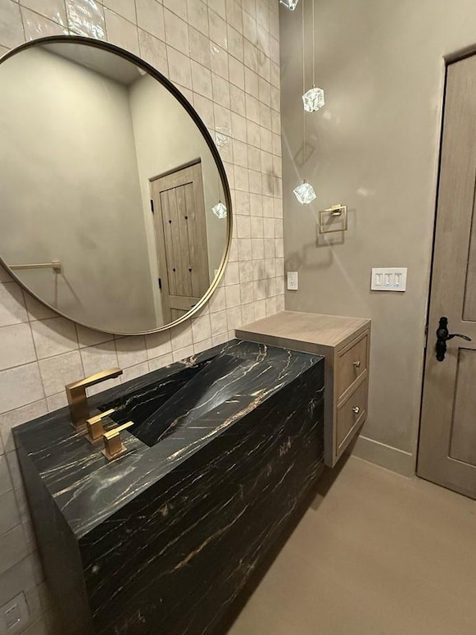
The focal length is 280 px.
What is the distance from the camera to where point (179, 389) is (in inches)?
45.8

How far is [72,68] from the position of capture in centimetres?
84

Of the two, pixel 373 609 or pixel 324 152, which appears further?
pixel 324 152

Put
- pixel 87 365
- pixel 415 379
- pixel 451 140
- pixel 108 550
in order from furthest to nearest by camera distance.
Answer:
pixel 415 379 > pixel 451 140 > pixel 87 365 > pixel 108 550

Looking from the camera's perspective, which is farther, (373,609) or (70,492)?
(373,609)

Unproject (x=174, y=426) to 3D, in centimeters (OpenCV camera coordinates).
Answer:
(-25, 43, 111)

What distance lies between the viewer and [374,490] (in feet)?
5.24

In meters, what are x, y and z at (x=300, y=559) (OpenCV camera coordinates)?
(0.28, 1.07, 1.28)

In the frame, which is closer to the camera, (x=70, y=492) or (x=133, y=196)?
(x=70, y=492)

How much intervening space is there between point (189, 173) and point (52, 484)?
1.20m

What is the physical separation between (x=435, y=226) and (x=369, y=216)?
0.30 metres

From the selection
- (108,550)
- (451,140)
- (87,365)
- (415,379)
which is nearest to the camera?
(108,550)

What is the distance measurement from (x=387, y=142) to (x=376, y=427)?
1.56 m

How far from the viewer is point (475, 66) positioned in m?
1.15

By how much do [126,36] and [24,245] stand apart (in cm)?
83

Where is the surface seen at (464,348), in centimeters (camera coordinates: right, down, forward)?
(110, 15, 139)

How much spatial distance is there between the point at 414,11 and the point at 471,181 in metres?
0.80

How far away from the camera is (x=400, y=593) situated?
114 centimetres

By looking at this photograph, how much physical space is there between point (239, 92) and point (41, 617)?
229 centimetres

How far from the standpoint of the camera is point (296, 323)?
1.61 metres

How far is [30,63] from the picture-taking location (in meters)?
0.76

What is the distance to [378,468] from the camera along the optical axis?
1737mm

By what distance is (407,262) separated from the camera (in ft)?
4.71
